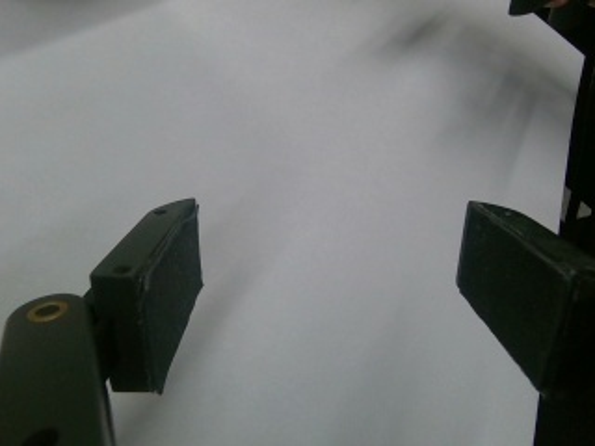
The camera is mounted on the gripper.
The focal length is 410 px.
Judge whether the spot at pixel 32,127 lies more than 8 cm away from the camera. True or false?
true
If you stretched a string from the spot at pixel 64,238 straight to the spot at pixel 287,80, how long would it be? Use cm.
My estimate is 14.9 cm.
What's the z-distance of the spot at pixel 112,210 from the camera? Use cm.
It's 15.2 cm away.
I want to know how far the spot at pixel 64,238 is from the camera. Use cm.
That's 14.0 cm.
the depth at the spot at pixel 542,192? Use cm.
It's about 29.3 cm away.
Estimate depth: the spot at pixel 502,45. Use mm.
Maybe 389 mm.
